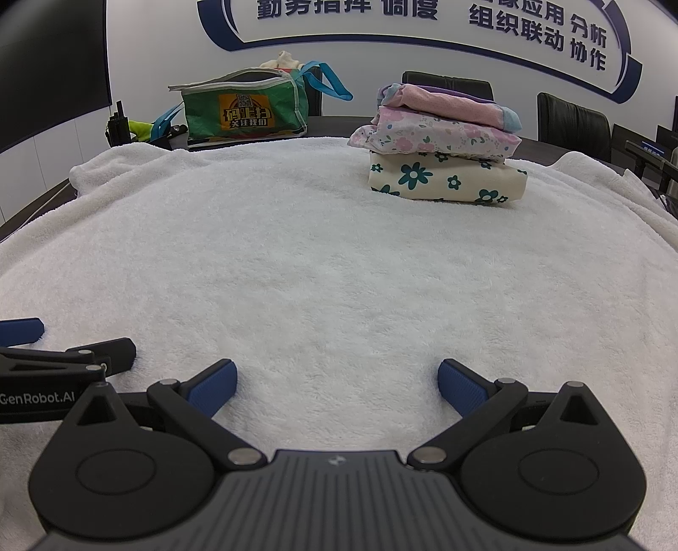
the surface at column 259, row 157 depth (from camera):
18 inches
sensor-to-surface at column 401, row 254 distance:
9 inches
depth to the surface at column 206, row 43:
76 inches
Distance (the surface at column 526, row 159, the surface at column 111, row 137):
39 inches
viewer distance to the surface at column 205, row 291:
8 inches
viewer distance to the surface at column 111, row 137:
23 inches
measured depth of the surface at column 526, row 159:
21 inches
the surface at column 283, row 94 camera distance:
21 inches
